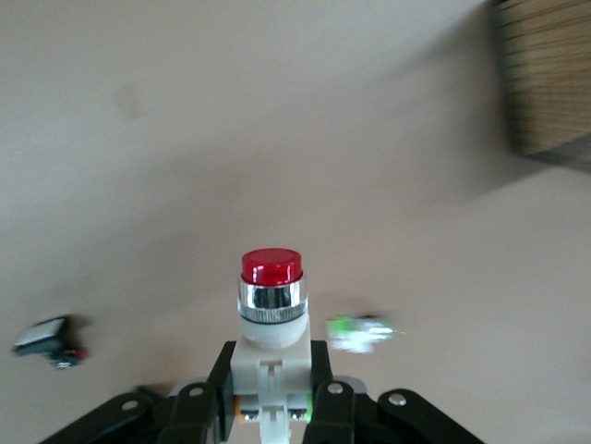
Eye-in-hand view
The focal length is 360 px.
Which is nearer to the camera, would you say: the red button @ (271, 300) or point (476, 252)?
red button @ (271, 300)
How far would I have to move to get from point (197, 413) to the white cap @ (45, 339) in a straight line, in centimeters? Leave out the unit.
38.1
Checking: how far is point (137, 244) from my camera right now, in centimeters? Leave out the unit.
39.0
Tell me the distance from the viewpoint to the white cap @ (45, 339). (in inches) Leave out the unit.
15.2
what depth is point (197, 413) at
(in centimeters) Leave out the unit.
10.3
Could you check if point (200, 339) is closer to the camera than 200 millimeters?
no
